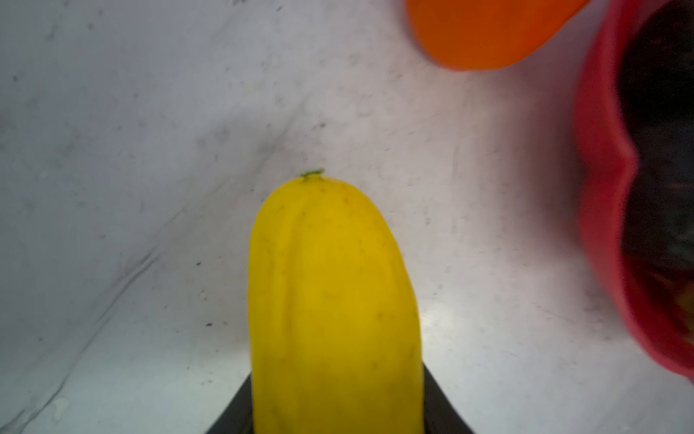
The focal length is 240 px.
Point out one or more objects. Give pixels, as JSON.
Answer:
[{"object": "yellow fruit", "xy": [330, 301]}]

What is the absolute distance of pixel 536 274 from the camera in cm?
14.1

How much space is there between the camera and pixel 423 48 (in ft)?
0.418

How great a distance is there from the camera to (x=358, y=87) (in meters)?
0.124

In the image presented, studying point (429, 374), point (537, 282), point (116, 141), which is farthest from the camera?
point (537, 282)

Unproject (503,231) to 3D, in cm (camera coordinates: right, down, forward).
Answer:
(8.7, 0.8, 13.7)

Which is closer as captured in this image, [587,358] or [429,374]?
[429,374]

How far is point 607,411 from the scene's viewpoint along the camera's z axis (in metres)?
0.152

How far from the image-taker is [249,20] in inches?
4.54

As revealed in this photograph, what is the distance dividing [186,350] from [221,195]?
0.071m

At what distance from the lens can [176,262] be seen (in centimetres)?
11.4

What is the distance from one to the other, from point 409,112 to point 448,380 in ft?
0.453

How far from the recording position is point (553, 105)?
0.137 metres

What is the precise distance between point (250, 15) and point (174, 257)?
0.114 m

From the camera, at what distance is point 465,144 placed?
0.132 m

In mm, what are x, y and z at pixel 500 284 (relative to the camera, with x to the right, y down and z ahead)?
(86, 35, 138)

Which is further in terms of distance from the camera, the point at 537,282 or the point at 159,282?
the point at 537,282
